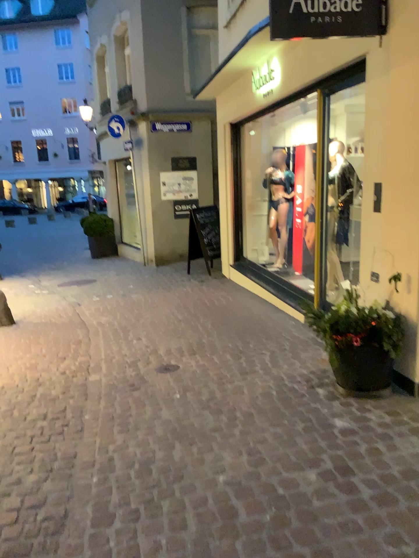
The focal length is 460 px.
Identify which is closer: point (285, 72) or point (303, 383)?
point (303, 383)

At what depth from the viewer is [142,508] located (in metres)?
2.04

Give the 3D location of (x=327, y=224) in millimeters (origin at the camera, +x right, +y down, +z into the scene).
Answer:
(1124, -458, 4379)

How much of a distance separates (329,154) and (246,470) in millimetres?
3018

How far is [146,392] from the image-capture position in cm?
332

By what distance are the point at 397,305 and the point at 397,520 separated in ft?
5.12

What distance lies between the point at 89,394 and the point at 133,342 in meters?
1.24

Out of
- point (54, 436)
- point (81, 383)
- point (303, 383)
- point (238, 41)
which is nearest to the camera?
point (54, 436)

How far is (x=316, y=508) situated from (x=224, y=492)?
408 mm

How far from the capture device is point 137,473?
2316mm

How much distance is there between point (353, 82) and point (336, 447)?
8.86ft

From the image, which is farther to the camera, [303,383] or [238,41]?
[238,41]

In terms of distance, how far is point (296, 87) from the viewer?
4.48 metres

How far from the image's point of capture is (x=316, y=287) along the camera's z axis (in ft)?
15.2

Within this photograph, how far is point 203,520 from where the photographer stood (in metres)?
1.92

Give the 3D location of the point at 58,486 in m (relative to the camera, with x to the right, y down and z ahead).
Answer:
(-0.72, 1.03, 2.24)

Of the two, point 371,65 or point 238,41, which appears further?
point 238,41

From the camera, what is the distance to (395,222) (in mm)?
3029

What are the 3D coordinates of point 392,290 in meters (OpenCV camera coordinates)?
(1.25, 0.12, 3.14)

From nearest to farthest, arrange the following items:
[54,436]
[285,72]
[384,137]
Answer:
[54,436]
[384,137]
[285,72]

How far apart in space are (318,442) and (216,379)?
1.14 metres

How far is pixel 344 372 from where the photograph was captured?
3.06 metres

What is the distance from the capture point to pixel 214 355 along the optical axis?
4.02 m
